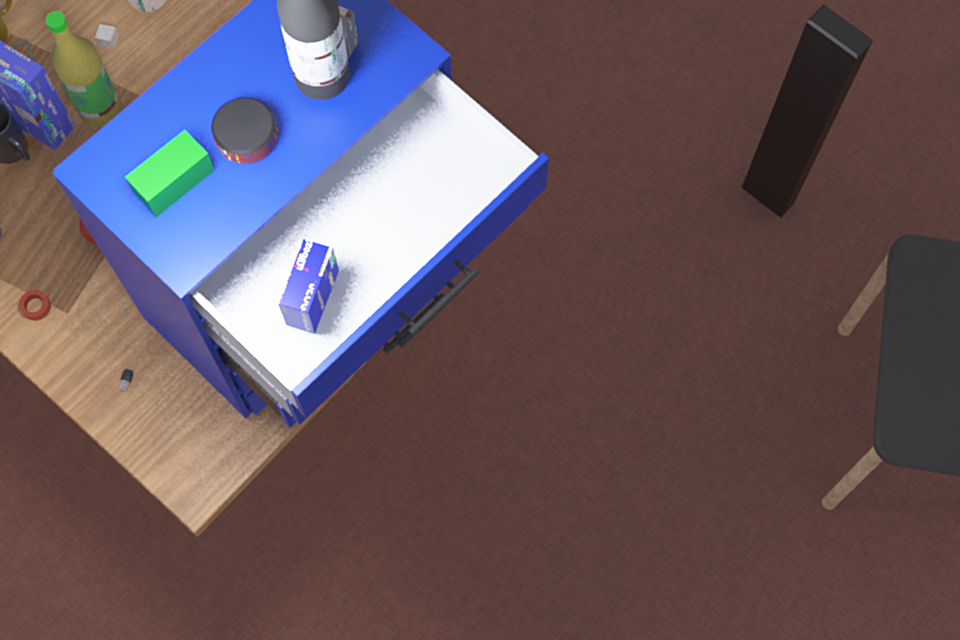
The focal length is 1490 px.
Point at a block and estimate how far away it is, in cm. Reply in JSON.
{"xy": [170, 173], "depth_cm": 191.8}
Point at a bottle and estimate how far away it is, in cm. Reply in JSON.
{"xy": [83, 74], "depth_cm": 245.7}
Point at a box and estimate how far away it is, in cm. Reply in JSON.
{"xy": [308, 286], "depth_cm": 194.8}
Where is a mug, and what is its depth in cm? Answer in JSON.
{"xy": [11, 139], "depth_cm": 252.3}
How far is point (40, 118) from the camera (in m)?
2.511
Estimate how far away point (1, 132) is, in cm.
251.3
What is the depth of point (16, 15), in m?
2.707
